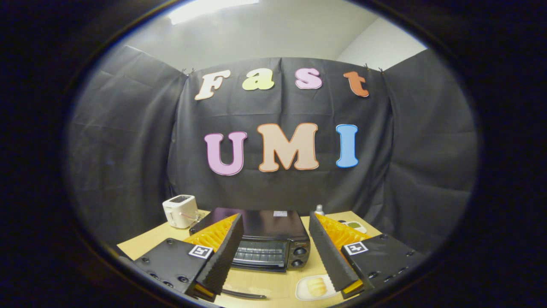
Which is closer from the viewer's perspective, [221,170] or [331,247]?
[331,247]

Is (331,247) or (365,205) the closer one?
(331,247)

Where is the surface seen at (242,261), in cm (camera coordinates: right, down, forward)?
(-11.6, 39.3, 33.6)

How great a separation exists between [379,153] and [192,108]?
141.1 centimetres

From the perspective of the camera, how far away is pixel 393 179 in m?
0.737

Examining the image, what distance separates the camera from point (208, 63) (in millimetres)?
872

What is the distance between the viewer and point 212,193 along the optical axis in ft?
2.815

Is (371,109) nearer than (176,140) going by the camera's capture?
Yes

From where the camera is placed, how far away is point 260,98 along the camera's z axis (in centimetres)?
81.8

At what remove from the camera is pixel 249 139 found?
81.9 cm

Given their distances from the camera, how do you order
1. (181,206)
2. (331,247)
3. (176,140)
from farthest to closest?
1. (176,140)
2. (181,206)
3. (331,247)

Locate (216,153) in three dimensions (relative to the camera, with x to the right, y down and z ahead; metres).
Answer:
(-0.394, -0.047, 0.845)

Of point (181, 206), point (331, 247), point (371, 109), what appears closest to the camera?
point (331, 247)

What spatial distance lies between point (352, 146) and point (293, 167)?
1.334 feet

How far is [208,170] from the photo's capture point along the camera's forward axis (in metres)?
0.854

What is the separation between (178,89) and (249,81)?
2.191ft

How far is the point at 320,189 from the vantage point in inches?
31.93

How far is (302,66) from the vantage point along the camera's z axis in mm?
799

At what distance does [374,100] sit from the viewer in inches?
29.89

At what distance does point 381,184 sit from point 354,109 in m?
0.656

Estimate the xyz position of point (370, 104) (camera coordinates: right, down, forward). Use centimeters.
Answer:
(67.5, -45.5, 76.4)

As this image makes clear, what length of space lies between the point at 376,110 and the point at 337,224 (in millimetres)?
1051

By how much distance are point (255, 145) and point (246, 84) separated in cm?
51.2
